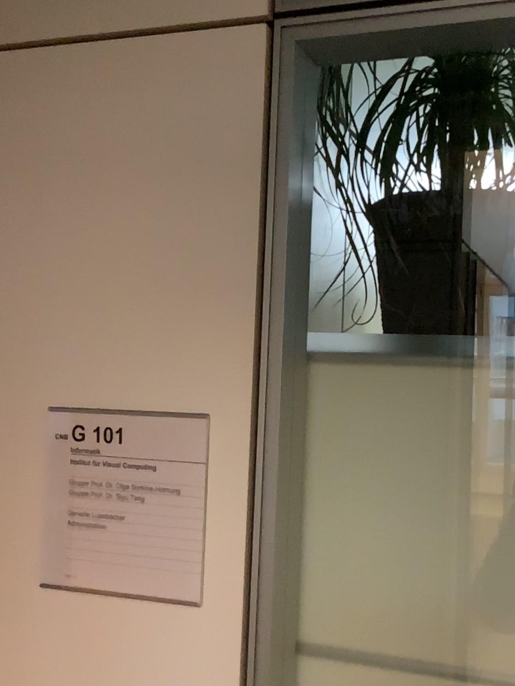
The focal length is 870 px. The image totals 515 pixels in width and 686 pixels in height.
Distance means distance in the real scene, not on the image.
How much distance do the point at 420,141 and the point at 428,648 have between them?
66 cm

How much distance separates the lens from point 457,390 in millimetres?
990

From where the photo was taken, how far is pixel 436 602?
0.98 m

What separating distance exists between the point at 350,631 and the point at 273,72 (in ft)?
2.15

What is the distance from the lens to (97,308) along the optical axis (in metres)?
1.05

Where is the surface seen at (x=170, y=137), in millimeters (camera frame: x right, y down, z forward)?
(-101, -241, 1023)

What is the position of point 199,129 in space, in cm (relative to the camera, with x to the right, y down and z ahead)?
(-7, -25, 101)

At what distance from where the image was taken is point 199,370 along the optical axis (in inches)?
39.2

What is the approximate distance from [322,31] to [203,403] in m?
0.44

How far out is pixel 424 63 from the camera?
1.21 meters

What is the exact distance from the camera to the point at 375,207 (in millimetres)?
1237

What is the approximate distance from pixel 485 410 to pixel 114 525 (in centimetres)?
45

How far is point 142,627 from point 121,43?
0.69 meters

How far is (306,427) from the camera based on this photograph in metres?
1.06

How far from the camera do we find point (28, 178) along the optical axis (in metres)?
1.10

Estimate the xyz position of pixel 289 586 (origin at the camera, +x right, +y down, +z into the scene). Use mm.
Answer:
(38, 289, 1029)

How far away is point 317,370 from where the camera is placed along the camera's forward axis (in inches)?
41.7

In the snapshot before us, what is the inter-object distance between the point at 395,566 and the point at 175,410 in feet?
1.03
